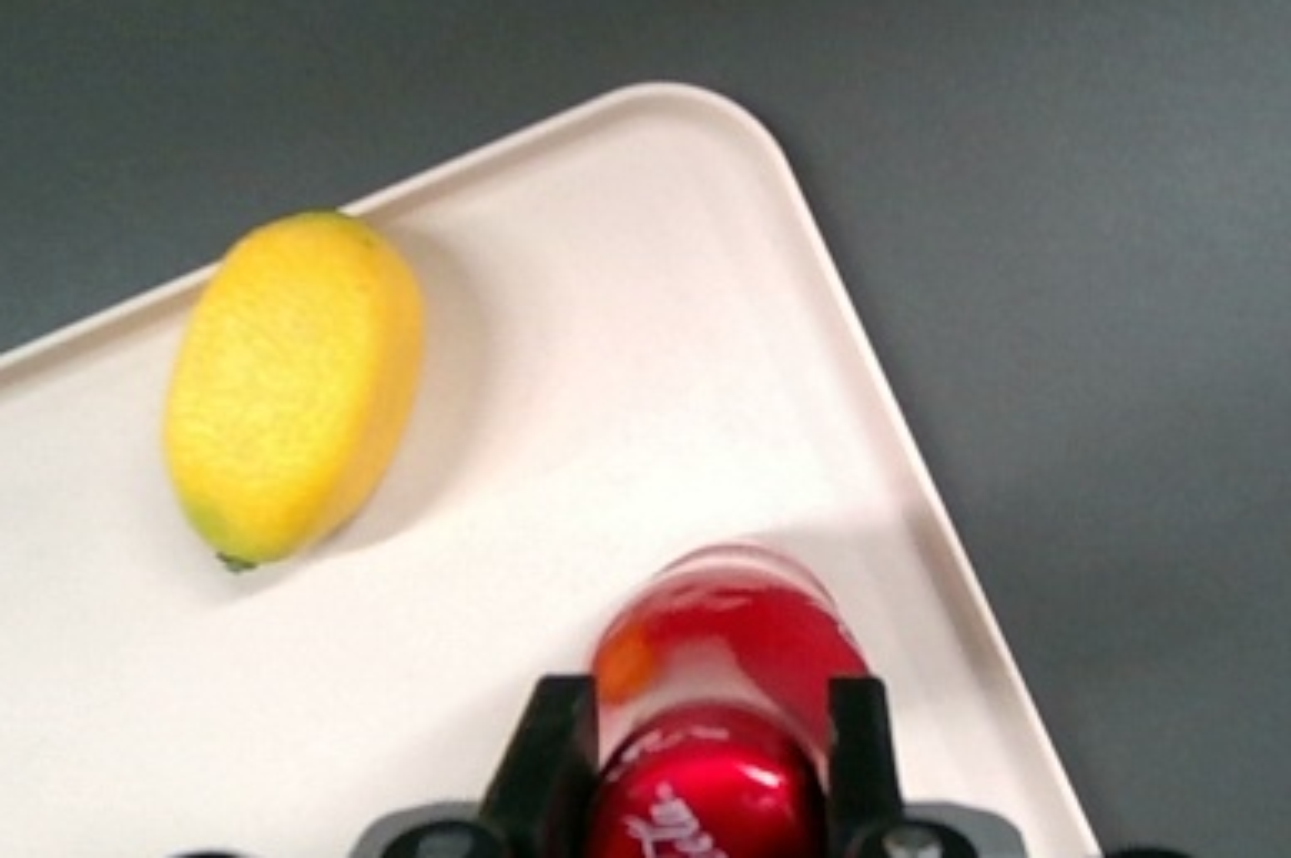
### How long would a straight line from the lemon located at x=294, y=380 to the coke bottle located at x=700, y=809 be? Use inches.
About 7.5 inches

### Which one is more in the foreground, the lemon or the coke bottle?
The coke bottle

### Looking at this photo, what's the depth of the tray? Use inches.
About 13.3 inches

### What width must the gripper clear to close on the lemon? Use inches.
About 2.1 inches

